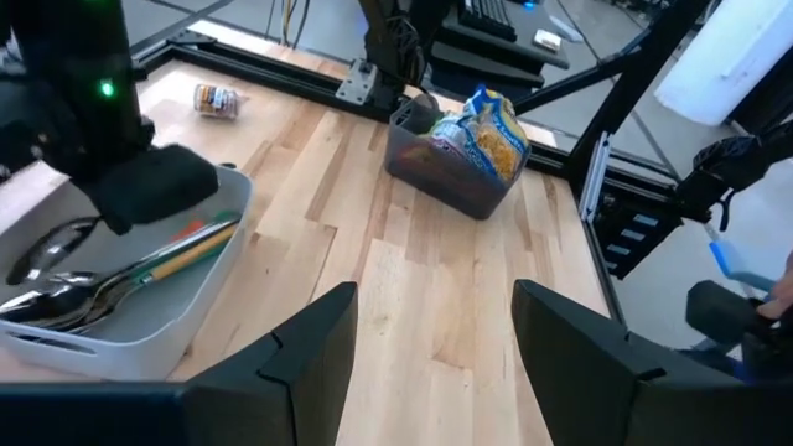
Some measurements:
Input: From the wrist camera's point of view, how high or low is the tray seen at column 186, row 315 relative to the gripper's aim? No need to be exact. Spell it out.
Output: eleven centimetres down
Input: Tell me whether the jaws would still fall short of the orange-handled utensil seen at column 179, row 263 once pushed 17 centimetres along their axis. Write 1 for yes and 0 for no.
Output: 1
Input: how much left or right till im lined up with the tray seen at column 186, row 315
No need to be exact. Spell it out.
Output: eighteen centimetres to the left
Input: Is the orange-handled utensil seen at column 179, row 263 positioned to the left or right of the gripper in this frame?
Output: left
Input: In the direction the gripper is pointing, how far off is the tray seen at column 186, row 315? No need to be exact. Spell it out.
Output: seventeen centimetres
